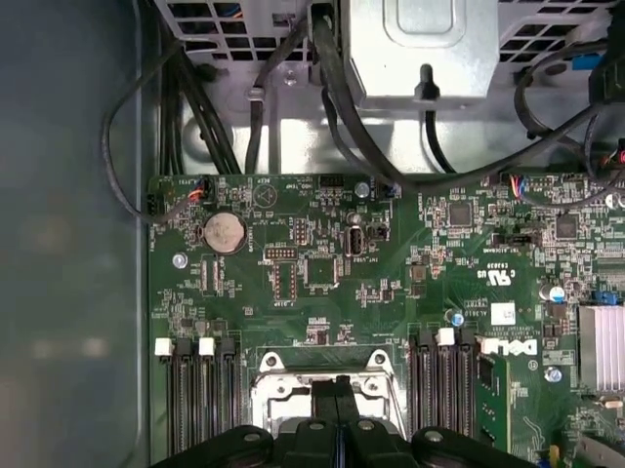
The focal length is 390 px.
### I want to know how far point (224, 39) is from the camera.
18.6 cm

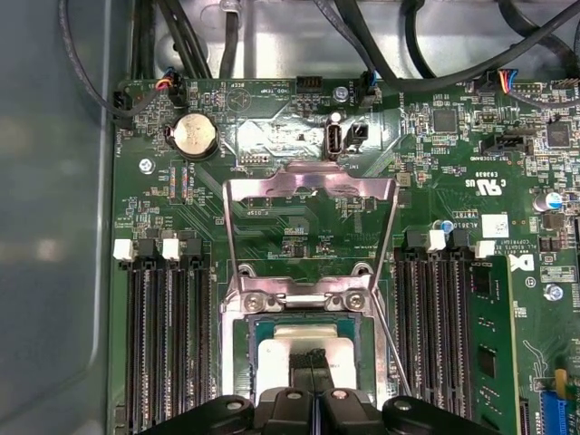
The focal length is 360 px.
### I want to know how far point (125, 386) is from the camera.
16.1 cm

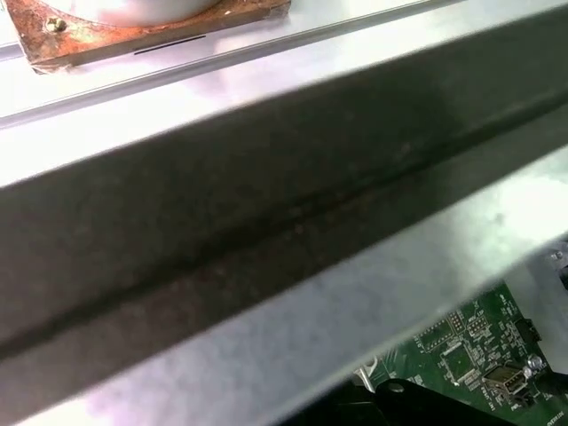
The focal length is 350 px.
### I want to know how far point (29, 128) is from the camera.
18.2 cm

